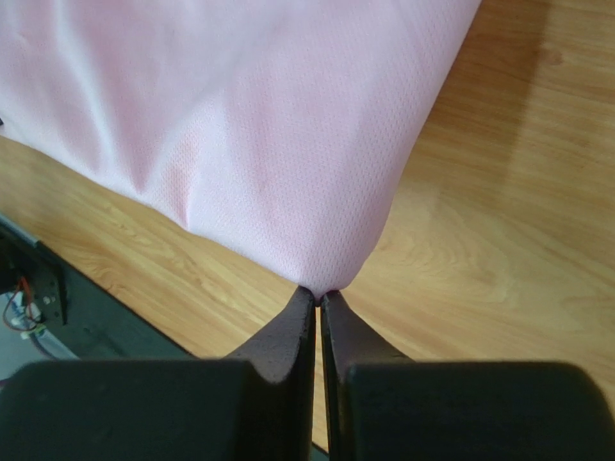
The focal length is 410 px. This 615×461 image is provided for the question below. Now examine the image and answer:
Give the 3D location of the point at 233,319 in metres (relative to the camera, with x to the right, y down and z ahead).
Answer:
(-0.051, 0.062, 0.291)

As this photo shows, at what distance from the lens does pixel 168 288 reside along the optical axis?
0.325 metres

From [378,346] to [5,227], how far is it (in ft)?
1.704

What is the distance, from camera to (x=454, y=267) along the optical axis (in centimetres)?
18.5

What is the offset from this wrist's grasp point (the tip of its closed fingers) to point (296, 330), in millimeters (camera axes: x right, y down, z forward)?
(-7, 5, -58)

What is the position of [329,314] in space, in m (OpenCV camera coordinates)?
(0.006, 0.021, 0.102)

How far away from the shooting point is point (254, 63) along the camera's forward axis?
151 millimetres

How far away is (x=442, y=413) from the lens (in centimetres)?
3.0

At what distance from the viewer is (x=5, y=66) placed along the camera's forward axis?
0.216 metres

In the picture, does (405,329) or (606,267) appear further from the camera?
(405,329)

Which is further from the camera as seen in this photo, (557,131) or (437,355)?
(437,355)

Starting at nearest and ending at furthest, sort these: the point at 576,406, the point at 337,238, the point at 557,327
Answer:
the point at 576,406 < the point at 337,238 < the point at 557,327

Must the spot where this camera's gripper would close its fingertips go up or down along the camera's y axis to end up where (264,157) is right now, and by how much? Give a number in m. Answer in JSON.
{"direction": "up", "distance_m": 0.041}

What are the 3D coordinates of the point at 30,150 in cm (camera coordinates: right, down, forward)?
(-25.1, -7.3, 38.1)

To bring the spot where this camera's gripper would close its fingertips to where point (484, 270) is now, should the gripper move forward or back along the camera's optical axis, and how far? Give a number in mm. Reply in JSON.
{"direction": "forward", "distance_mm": 28}

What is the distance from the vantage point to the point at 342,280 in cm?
12.7

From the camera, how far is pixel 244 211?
14.0 cm

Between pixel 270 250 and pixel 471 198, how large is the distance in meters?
0.091

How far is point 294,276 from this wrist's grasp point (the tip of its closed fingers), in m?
0.022

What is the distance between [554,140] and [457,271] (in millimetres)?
68

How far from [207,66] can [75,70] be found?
0.255 ft

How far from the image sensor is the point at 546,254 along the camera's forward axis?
16.1 cm

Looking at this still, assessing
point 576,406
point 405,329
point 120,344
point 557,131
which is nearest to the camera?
point 576,406

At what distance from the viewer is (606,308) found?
0.507ft

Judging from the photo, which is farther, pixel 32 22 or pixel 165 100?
pixel 32 22

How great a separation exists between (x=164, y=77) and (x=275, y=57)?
6.4cm
